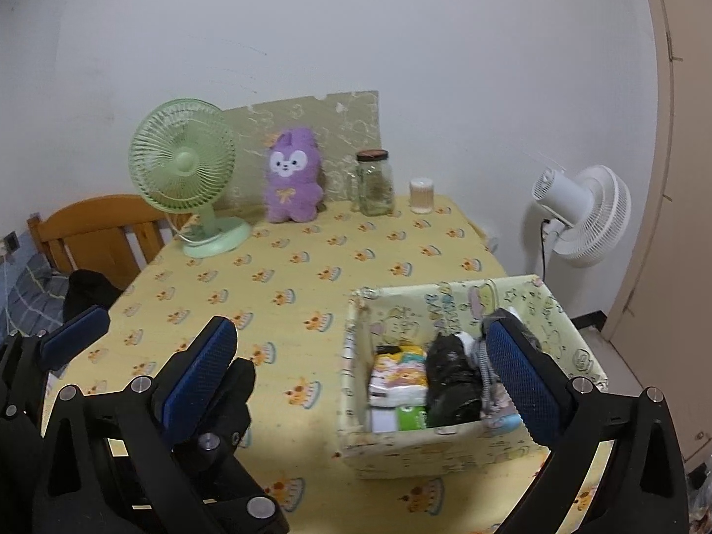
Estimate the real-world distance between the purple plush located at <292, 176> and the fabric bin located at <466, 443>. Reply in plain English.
Taking depth into account, the purple plush located at <292, 176> and the fabric bin located at <466, 443> are 24.1 in apart.
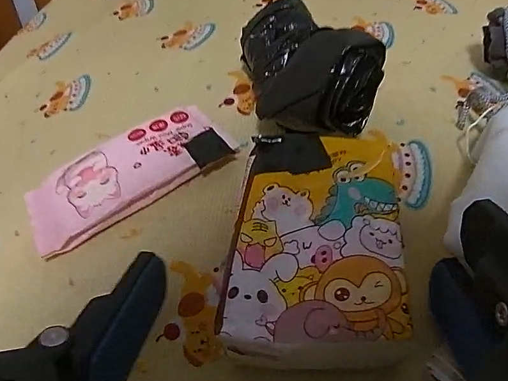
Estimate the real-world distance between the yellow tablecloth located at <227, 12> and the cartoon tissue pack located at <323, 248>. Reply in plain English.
Taking depth into account, the yellow tablecloth located at <227, 12> and the cartoon tissue pack located at <323, 248> are 8.4 in apart.
